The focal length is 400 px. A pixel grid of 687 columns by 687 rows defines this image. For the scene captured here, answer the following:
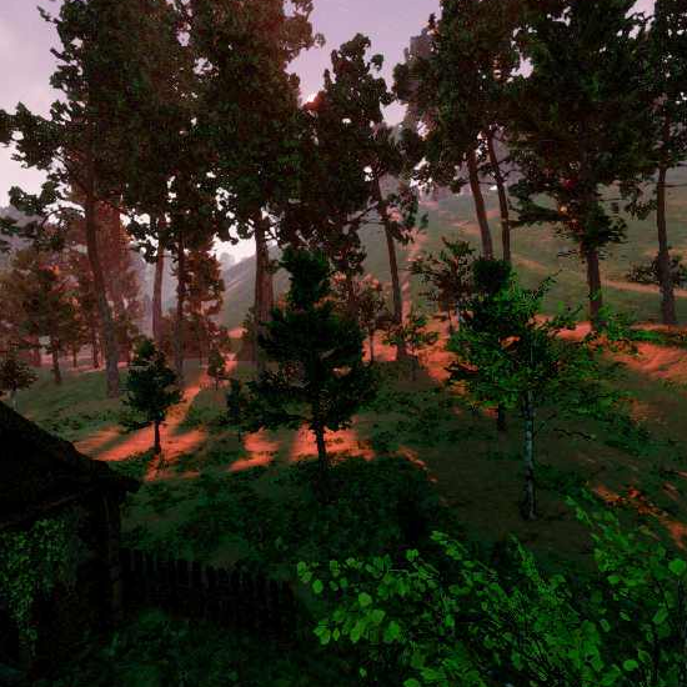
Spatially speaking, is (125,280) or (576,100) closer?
(576,100)

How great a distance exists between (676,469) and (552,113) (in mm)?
23680

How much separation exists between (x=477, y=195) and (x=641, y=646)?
125ft

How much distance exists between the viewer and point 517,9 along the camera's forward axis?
116 feet

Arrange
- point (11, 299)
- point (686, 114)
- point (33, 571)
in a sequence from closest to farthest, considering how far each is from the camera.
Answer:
point (33, 571) < point (686, 114) < point (11, 299)

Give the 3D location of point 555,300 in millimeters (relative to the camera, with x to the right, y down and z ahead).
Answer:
(23423, -4844, 44389)

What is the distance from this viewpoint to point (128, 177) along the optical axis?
32.8 m

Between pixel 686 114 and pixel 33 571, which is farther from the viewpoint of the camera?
pixel 686 114

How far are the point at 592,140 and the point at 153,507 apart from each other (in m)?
37.2

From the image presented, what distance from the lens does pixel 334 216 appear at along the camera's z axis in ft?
109

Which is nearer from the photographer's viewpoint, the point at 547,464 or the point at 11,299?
the point at 547,464

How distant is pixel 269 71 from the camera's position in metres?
30.0

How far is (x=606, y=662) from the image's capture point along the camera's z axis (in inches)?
326

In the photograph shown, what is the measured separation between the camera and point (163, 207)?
106ft

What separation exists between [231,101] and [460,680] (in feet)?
114

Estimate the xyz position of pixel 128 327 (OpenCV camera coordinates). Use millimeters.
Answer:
(-24017, -1796, 44157)

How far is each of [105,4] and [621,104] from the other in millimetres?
41844

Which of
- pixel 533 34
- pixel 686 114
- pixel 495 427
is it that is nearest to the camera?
pixel 495 427

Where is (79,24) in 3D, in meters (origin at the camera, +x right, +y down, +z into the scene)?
(-22.36, -27.00, 32.02)

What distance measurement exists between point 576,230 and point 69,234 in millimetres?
71940

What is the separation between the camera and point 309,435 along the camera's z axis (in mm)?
23507

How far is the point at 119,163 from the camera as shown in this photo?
35944 millimetres

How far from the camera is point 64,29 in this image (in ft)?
98.8
